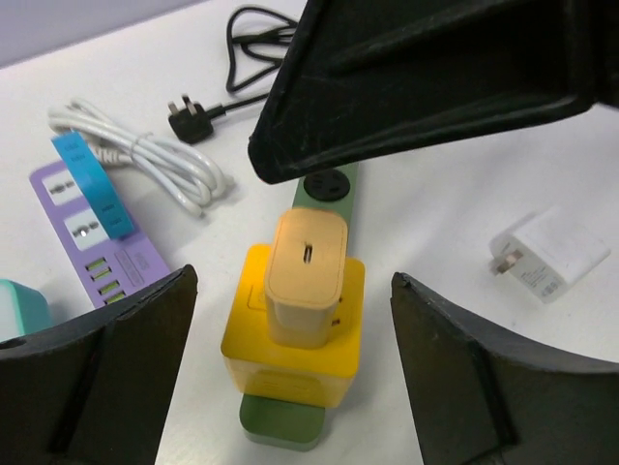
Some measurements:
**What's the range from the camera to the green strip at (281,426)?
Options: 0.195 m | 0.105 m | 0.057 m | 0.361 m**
0.195 m

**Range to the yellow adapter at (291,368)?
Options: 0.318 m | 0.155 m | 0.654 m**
0.155 m

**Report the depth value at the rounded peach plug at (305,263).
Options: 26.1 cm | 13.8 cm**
13.8 cm

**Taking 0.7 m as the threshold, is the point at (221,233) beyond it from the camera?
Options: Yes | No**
No

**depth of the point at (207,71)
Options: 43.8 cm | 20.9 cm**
43.8 cm

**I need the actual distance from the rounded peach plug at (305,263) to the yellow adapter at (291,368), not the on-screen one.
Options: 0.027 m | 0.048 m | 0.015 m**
0.048 m

